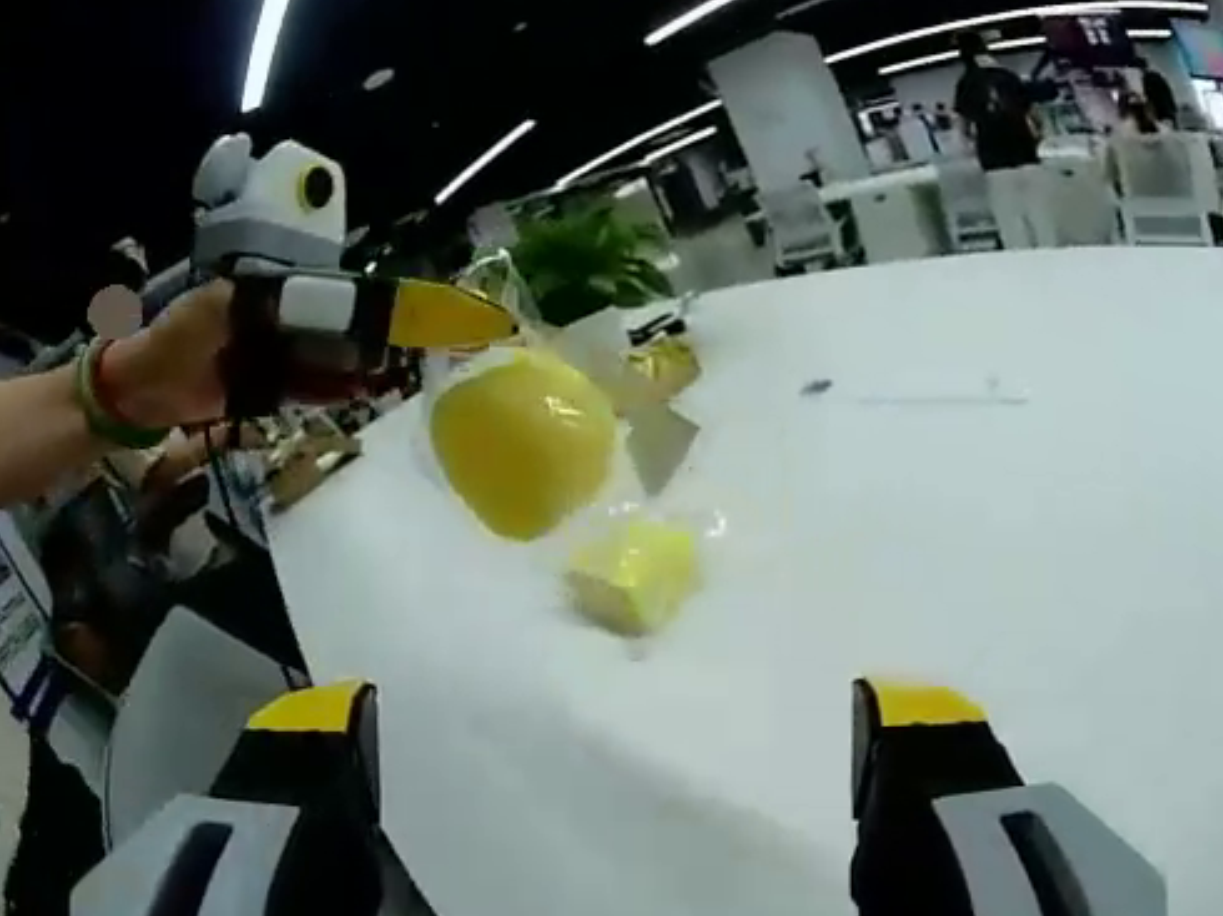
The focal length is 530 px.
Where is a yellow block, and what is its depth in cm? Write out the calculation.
Location: (522, 440)
Opposite edges: (470, 362), (580, 508)
Size in pixels = √((580 − 470)² + (508 − 362)²) = 183 px
Actual size ≈ 7.5 cm
Distance = focal length × actual size / size in pixels = 530 × 7.5 / 183 = 21.7 cm
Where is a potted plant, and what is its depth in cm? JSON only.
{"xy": [587, 255], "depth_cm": 82.9}
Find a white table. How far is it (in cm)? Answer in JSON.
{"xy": [1009, 517], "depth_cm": 28.7}
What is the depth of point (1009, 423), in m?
0.368
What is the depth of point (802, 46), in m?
3.999
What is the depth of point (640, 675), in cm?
32.7
